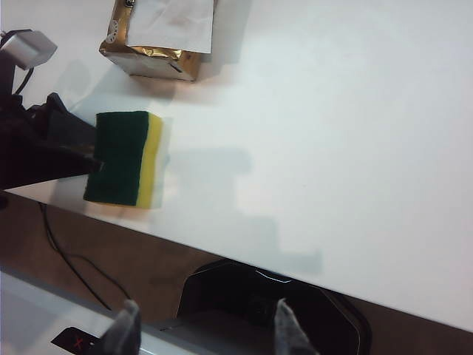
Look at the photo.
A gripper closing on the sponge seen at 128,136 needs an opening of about 7.0 centimetres.
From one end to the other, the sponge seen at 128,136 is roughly 10.2 centimetres.
